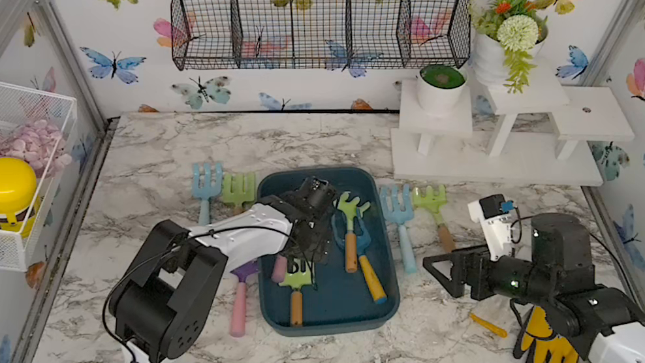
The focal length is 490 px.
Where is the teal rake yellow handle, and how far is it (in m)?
(378, 289), 0.927 m
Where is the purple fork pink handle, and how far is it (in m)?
(239, 309), 0.913 m
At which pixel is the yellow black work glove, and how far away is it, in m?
(539, 350), 0.861 m
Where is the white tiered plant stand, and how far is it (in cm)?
(536, 134), 122.4 cm
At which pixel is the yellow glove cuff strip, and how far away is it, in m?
(500, 331), 0.885 m
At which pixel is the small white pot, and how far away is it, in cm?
(440, 87), 96.5 cm
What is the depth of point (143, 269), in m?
0.538
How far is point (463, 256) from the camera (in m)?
0.686
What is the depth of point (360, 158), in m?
1.166
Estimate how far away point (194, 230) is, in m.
0.576
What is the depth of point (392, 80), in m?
1.206
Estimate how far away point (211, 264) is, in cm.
52.2
